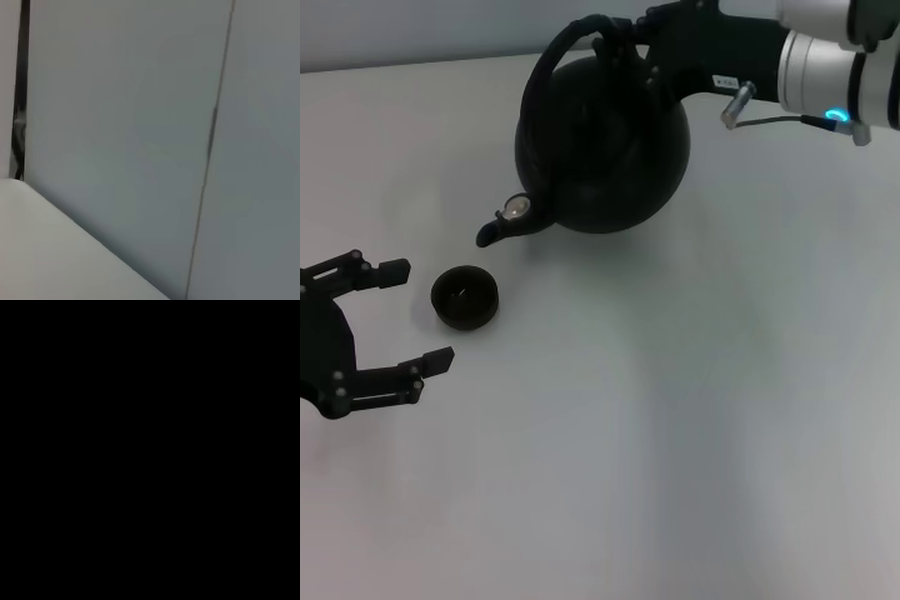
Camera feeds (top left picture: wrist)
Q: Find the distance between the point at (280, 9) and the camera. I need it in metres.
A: 0.427 m
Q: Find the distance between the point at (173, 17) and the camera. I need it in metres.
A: 0.534 m
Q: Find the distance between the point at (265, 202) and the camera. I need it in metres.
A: 0.454 m
